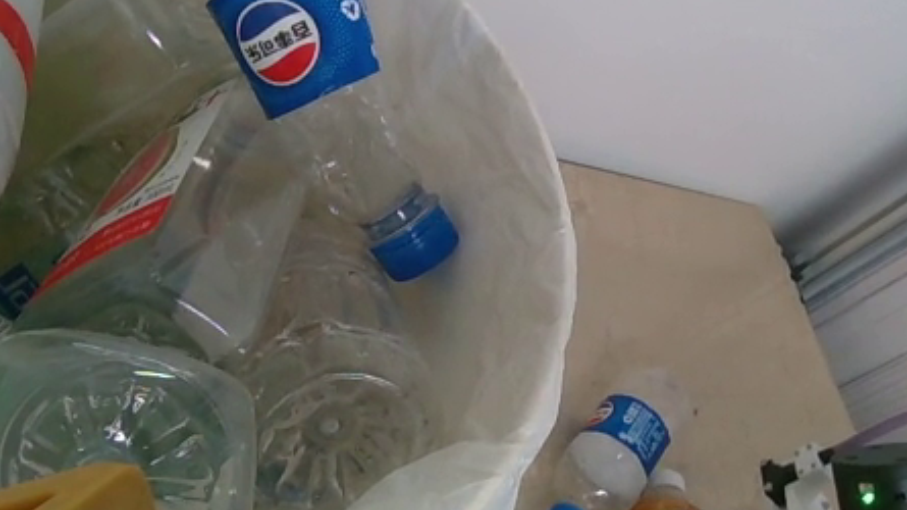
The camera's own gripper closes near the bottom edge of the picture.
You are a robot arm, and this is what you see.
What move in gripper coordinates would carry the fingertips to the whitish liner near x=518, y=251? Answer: Left by 0.004 m, then down by 0.053 m, then forward by 0.151 m
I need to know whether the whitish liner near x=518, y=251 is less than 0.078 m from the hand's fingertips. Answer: Nope
